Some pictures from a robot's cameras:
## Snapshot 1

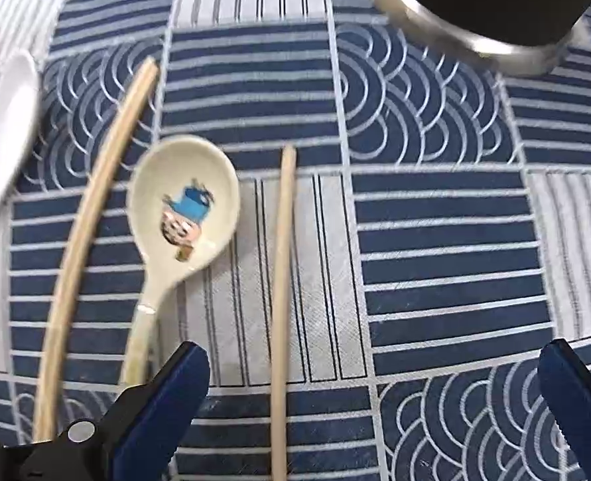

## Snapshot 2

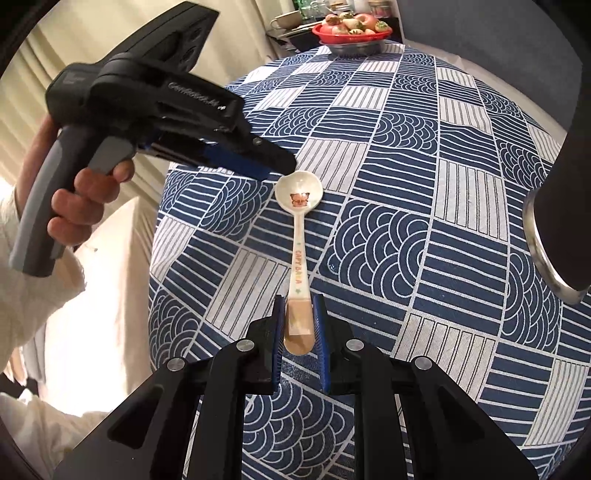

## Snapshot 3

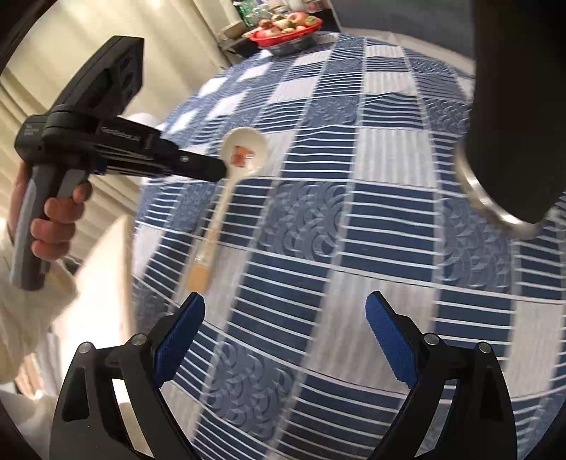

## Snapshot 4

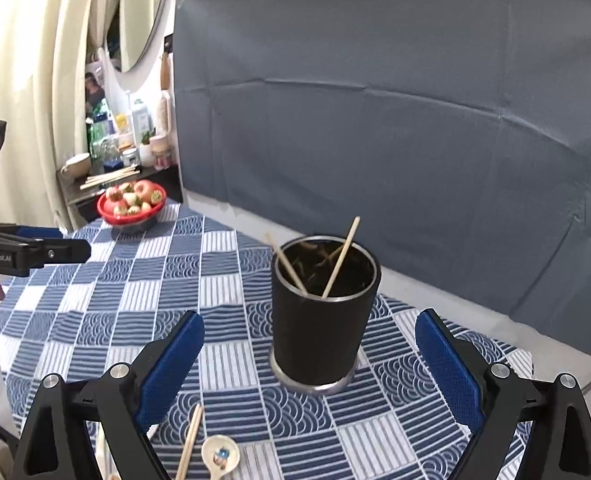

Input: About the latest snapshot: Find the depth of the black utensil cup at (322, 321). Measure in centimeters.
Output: 23.6
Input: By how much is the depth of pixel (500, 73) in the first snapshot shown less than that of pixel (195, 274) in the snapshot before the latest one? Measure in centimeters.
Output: 3.5
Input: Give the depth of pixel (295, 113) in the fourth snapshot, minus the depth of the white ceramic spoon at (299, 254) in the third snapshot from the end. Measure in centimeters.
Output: 32.1
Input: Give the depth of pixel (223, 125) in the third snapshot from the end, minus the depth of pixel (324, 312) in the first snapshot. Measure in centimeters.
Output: -4.3
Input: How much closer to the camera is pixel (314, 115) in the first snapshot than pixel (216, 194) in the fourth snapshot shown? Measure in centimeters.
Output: 57.7
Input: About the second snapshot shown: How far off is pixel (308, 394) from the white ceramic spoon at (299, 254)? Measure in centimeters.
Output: 9.5
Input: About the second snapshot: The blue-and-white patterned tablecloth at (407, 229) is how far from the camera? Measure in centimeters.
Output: 15.9
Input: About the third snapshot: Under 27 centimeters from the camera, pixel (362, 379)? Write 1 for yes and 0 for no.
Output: 1
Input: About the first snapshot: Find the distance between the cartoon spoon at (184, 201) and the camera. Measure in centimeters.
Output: 14.3
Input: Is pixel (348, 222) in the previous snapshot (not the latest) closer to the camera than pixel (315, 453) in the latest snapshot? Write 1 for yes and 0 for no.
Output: 1
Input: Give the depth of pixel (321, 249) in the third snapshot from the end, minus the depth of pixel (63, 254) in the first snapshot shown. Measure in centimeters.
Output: 3.1
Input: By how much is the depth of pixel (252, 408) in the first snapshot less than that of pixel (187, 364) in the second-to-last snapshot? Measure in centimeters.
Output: 2.9
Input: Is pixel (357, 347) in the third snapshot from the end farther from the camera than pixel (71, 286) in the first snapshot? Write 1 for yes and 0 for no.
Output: 0
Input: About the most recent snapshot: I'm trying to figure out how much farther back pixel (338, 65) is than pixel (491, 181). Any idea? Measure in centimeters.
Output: 6.3
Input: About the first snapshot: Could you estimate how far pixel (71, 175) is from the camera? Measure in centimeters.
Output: 15.2
